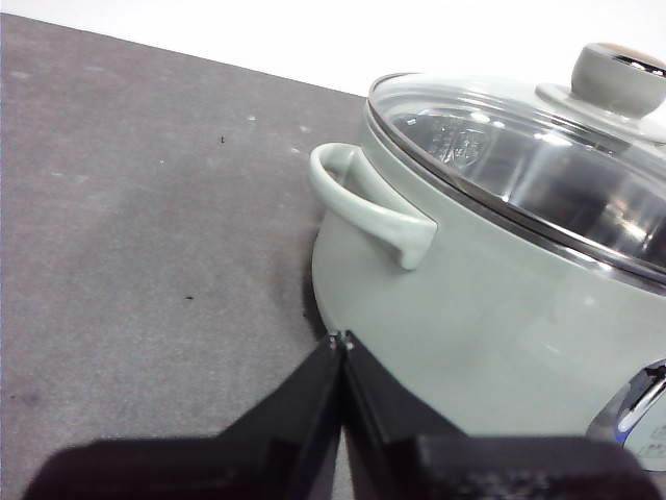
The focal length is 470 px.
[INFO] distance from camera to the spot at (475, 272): 7 in
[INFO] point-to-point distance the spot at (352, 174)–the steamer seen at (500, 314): 4 in
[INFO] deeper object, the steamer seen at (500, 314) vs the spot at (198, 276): the spot at (198, 276)
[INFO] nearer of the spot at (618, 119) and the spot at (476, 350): the spot at (476, 350)
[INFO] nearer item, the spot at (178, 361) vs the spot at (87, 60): the spot at (178, 361)
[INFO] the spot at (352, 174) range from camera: 9 in
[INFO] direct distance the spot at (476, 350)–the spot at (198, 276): 7 in
